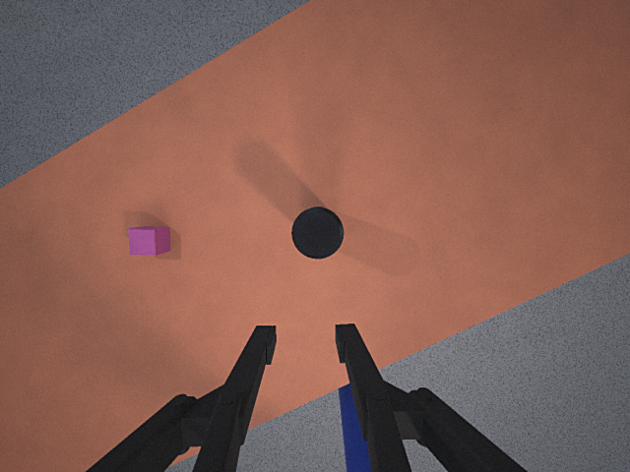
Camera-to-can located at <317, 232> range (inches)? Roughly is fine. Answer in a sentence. Measured from the camera, the can located at <317, 232> is 9 inches away.
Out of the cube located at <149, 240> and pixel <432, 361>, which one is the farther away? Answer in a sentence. Given the cube located at <149, 240> and pixel <432, 361>, the farther one from the lens is pixel <432, 361>.
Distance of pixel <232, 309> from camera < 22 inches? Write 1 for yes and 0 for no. 1
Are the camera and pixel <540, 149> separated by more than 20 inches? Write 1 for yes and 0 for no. 0
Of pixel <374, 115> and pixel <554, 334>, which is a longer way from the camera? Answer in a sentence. Of the pair pixel <374, 115> and pixel <554, 334>, the one farther out is pixel <554, 334>.
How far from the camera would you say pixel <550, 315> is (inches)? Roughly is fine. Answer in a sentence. Relative to the camera, pixel <550, 315> sits at a depth of 46 inches.
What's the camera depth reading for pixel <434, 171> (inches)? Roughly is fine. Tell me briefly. Pixel <434, 171> lies at roughly 14 inches from the camera.
